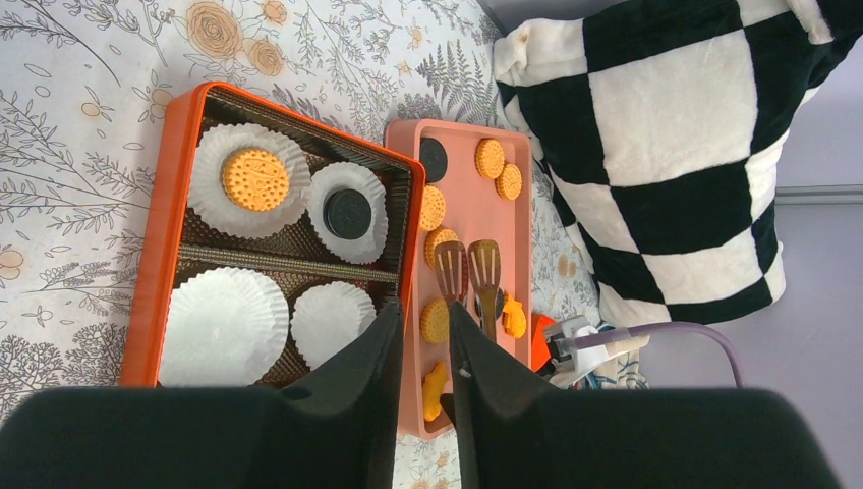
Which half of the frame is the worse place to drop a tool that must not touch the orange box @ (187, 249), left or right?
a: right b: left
b
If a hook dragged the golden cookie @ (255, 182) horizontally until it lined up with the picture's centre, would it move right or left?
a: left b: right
b
